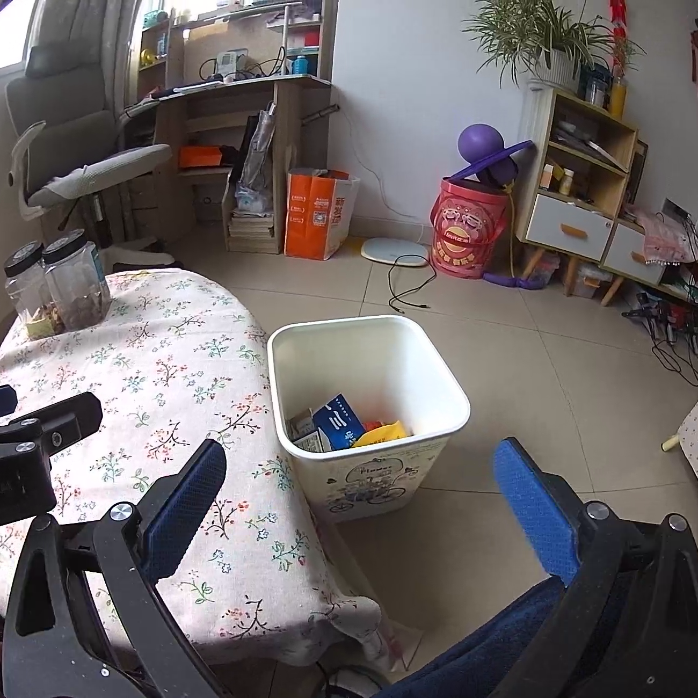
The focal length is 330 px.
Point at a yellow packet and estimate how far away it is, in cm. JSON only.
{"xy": [380, 432], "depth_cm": 48.3}
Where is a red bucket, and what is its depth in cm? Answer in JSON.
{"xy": [463, 230], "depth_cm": 109.4}
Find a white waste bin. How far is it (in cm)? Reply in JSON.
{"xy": [362, 352], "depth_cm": 50.9}
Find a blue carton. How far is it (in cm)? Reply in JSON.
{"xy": [338, 422], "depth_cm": 47.9}
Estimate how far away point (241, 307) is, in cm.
50.5
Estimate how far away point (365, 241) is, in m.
1.385
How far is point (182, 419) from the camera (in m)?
0.329
